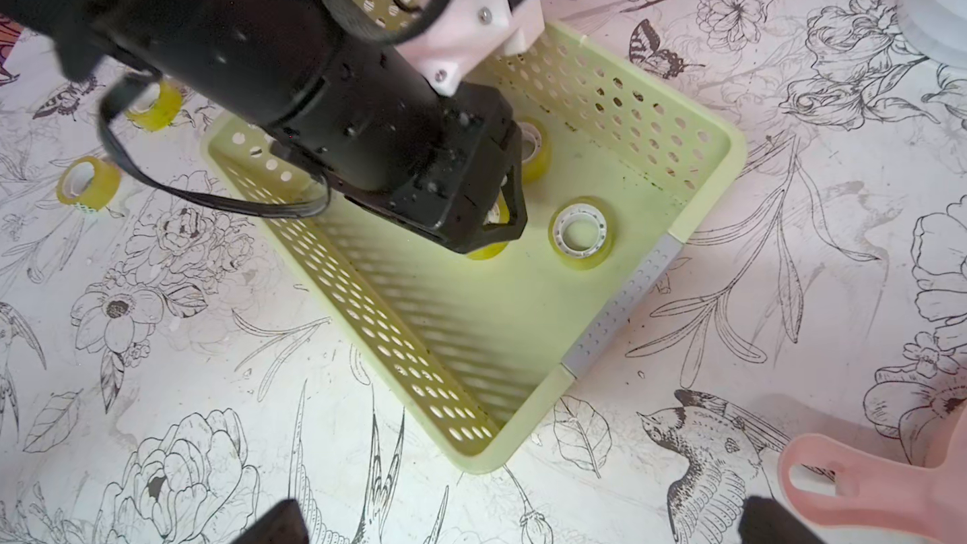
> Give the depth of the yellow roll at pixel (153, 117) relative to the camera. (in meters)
~0.445 m
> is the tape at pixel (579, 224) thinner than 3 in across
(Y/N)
Y
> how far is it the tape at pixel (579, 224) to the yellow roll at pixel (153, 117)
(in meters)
~0.436 m
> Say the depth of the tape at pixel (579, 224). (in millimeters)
~318 mm
